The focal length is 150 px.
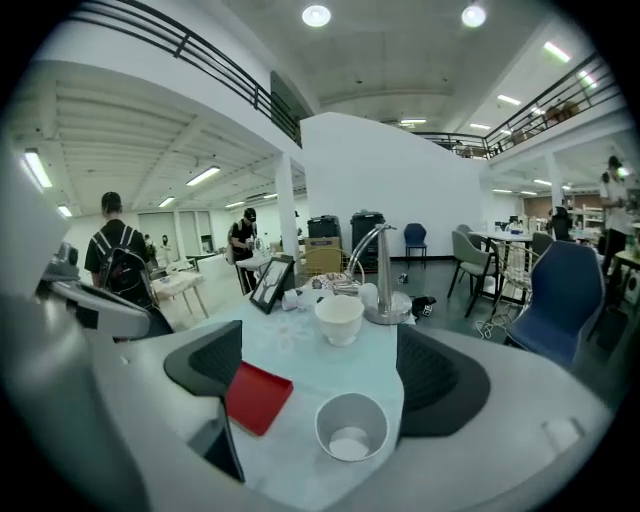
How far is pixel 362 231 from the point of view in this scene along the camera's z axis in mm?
2405

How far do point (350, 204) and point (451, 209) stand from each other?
2086 millimetres

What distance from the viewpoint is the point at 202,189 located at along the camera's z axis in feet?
12.288

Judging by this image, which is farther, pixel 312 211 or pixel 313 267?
pixel 312 211

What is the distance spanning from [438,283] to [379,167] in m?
2.360

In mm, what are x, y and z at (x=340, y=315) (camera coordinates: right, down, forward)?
(47, 136, 312)

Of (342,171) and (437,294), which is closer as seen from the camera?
(437,294)

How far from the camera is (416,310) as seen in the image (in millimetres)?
1312

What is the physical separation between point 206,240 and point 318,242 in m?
4.594

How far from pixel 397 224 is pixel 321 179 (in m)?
1.835

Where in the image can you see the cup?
[350,424]

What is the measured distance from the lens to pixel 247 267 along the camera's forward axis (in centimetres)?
201.8

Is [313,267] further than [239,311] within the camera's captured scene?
Yes

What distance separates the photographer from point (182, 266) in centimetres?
367.3

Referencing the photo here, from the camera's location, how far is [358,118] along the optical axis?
8.445ft

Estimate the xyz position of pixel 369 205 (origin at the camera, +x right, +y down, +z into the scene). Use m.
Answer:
(1.012, -0.947, 2.858)

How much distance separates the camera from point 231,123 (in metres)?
1.384

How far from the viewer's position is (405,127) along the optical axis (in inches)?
141.53
